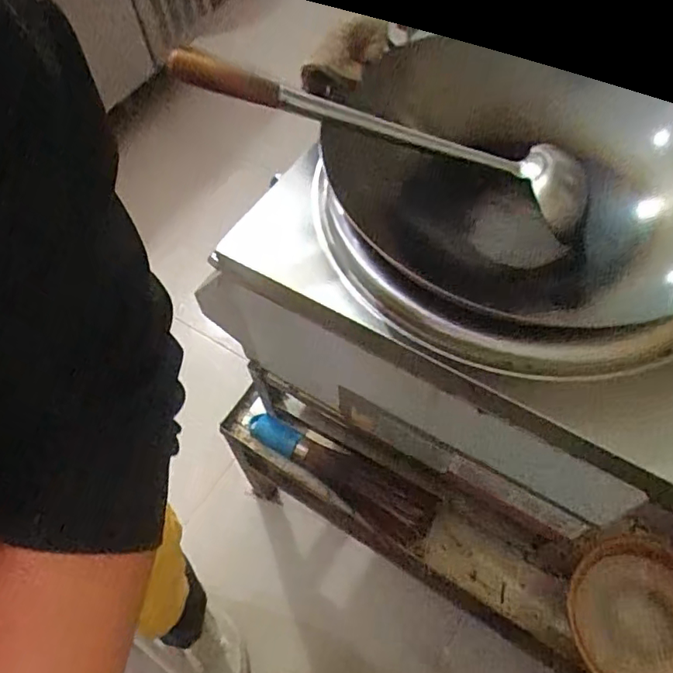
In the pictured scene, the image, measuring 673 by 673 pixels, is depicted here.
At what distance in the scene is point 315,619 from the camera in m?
1.14

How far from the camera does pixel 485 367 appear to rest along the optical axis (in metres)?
0.51

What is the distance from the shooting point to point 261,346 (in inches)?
28.91

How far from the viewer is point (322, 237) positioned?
2.034 feet

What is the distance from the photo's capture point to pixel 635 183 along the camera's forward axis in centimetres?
61.5

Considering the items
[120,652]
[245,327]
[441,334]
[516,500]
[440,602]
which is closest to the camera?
[120,652]

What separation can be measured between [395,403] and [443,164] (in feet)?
0.87

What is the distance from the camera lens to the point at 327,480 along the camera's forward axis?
0.85 m

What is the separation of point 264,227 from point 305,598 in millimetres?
809

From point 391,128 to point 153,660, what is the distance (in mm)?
520

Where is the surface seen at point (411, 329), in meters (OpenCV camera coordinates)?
(0.071, -0.007, 0.535)

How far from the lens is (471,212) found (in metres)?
0.69

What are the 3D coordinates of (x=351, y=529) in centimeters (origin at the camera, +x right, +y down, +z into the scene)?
(2.4, 31.0, 90.2)

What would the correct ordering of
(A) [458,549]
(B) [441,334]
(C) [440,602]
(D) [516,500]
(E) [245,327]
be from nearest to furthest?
(B) [441,334], (D) [516,500], (E) [245,327], (A) [458,549], (C) [440,602]

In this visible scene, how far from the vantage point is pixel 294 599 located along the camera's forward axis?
1.14 m

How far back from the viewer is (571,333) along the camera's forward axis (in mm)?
508

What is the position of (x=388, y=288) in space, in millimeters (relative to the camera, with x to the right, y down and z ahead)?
(52, -47, 554)

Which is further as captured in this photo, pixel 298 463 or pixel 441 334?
pixel 298 463

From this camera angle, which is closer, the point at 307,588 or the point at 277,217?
the point at 277,217

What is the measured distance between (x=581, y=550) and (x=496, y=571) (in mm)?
119

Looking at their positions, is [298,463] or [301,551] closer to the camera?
[298,463]

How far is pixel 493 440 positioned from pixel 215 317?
38.8cm

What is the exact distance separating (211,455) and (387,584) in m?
0.44
